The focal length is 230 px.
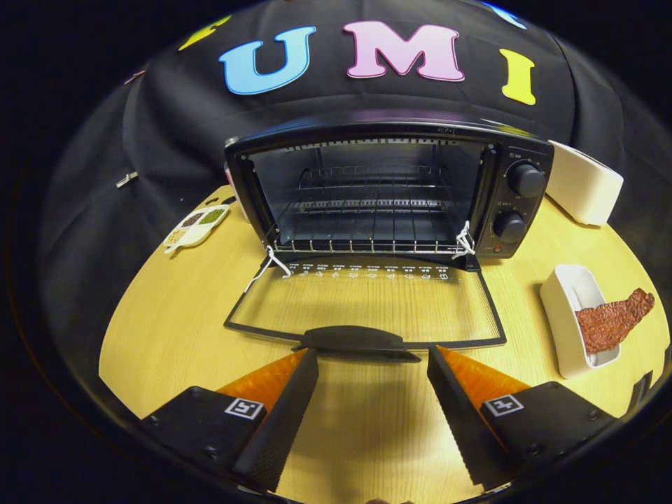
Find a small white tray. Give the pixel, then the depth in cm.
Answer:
[196,225], 46.7 cm

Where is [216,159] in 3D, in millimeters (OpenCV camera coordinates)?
(-421, -359, 649)

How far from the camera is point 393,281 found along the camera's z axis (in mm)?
270

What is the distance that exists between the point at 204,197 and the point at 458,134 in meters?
0.848

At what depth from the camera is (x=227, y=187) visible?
26.37 inches

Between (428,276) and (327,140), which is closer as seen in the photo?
(327,140)

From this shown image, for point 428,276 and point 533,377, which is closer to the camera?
point 533,377

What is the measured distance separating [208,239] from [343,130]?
402 millimetres

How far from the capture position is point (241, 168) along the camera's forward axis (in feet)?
0.703

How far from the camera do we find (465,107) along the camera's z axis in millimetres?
481

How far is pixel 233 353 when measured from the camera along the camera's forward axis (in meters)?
0.226

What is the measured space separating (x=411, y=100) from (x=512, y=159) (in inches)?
21.45

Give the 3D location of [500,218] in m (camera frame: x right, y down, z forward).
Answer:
(0.175, -0.045, 0.198)

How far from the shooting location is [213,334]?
0.833 ft

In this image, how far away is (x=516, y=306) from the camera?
0.198m

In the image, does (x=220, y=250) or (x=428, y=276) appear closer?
(x=428, y=276)

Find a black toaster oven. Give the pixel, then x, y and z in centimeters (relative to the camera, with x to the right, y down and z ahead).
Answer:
(518, 203), at (18.8, -6.3, 18.0)

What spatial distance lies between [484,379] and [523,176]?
0.651ft

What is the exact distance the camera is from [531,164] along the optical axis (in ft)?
0.469

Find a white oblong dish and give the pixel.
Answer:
(563, 315)
